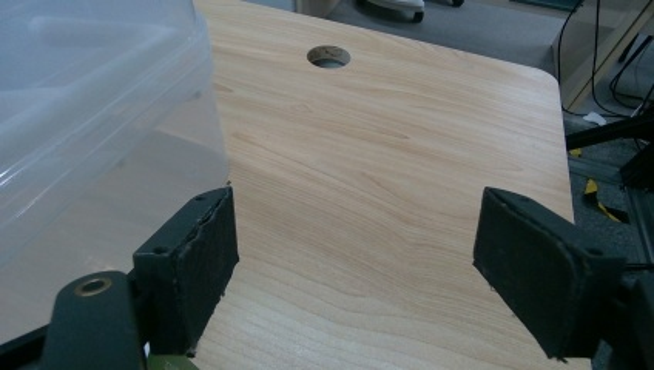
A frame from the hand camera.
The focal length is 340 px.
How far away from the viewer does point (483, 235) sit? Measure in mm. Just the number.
93

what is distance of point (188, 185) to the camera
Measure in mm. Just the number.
222

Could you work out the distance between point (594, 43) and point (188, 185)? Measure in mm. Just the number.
1483

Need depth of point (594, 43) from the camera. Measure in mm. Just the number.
1166

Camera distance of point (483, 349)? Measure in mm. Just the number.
189

